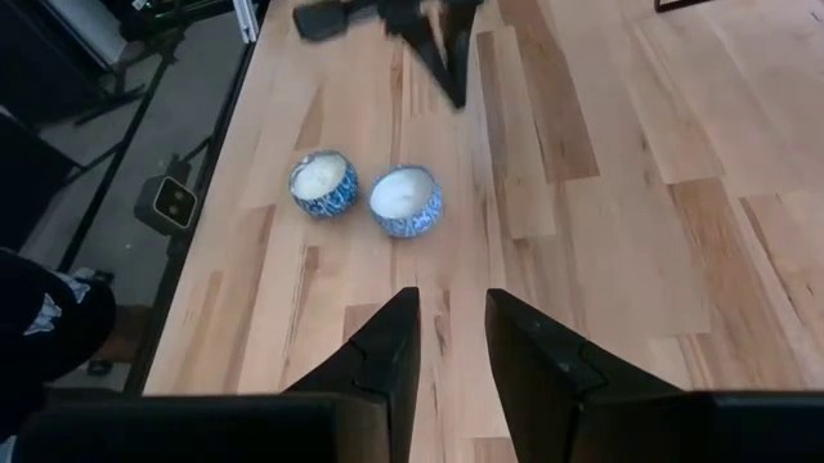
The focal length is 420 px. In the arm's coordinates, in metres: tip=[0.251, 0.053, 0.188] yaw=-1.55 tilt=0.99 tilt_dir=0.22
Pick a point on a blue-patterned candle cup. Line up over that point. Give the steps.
Blue-patterned candle cup: at (404, 197)
Going straight down, the gripper lands at: (527, 427)
Offset right in the image ≈ -0.074 m
Offset up in the image ≈ 0.178 m
Image right, in the arm's axes = (cos(yaw), sin(yaw)) = (cos(-1.55), sin(-1.55)) = (0.021, -1.000)
Image up, in the arm's axes = (-sin(yaw), cos(yaw)) = (1.000, 0.021)
Move = offset right × image right + offset up × image up = -0.074 × (0.021, -1.000) + 0.178 × (1.000, 0.021) = (0.176, 0.078) m
New position = tip + move = (0.251, 0.053) + (0.176, 0.078) = (0.427, 0.131) m
Distance to move = √(0.176² + 0.078²) = 0.193 m
Lined up already (within 0.02 m)? 0.193 ≥ 0.02, so no
